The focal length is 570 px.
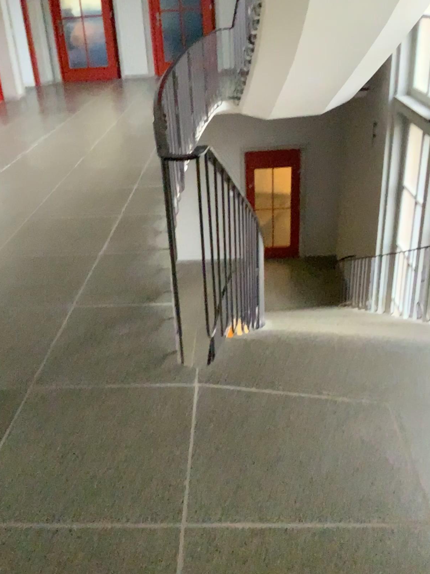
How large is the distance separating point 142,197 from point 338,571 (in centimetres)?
338

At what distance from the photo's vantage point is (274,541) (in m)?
1.66

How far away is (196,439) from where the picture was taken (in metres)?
2.04

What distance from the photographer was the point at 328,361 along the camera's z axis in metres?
2.45

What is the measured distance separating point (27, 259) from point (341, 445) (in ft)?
7.71

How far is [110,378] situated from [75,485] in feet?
1.92

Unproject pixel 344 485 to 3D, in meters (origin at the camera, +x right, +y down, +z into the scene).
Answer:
(0.40, 0.62, 1.83)

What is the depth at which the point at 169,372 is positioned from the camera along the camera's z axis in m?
2.41

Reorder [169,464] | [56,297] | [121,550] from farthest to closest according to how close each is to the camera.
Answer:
[56,297]
[169,464]
[121,550]

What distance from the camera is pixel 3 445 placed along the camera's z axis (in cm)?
206

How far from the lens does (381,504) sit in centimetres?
175

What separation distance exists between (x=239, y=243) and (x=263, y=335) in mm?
628

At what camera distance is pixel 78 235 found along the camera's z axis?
12.7 ft

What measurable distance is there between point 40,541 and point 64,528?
0.08 meters

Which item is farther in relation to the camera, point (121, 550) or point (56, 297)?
point (56, 297)

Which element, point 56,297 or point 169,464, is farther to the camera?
point 56,297

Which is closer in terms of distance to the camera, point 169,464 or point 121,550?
point 121,550

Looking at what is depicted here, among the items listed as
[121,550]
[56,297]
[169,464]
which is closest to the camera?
[121,550]

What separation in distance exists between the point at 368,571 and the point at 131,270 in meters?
2.16

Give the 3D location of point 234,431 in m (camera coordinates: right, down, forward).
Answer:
(0.07, 0.52, 2.07)

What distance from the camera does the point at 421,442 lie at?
1.97 metres

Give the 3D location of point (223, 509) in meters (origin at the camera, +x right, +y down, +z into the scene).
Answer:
(0.03, 0.68, 1.76)

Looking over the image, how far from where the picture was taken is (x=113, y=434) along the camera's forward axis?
208 cm
